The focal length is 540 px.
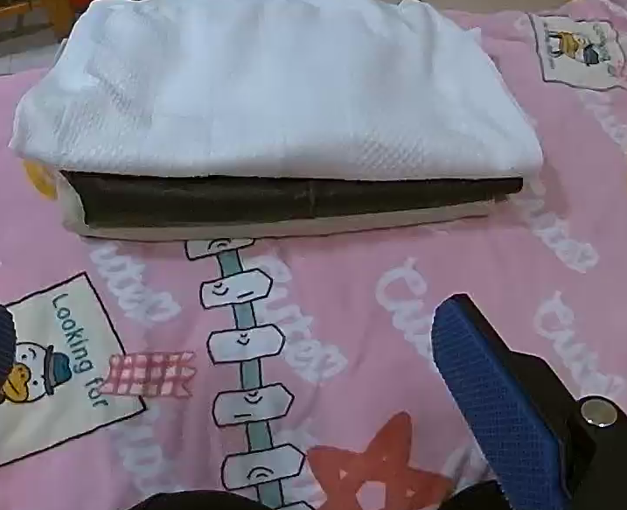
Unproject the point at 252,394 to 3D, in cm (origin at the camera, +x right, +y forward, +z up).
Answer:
(-5.5, 50.6, -13.5)

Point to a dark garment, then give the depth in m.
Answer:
(293, 200), 0.540 m

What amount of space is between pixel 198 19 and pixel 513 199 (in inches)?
17.56

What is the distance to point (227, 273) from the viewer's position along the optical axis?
0.555m

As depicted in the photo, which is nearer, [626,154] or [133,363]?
[133,363]

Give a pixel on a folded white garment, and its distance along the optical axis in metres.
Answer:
[274, 84], 0.554 metres

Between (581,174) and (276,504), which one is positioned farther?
(581,174)

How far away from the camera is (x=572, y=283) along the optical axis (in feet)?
1.923

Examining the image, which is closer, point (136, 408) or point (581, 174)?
point (136, 408)

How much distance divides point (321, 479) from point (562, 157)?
490mm

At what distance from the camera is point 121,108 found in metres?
0.515

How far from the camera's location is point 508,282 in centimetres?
57.8

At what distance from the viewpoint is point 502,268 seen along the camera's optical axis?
0.583 m

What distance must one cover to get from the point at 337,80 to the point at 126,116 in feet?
0.746

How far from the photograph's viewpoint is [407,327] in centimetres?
54.4

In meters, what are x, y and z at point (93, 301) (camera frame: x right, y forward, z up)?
(-0.227, 0.531, -0.054)

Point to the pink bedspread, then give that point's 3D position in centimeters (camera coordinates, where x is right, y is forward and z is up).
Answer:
[397, 311], at (8.7, 55.2, -5.9)

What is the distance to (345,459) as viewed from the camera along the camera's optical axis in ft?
1.587

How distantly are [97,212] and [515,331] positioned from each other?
18.15 inches

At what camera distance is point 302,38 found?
59.9cm
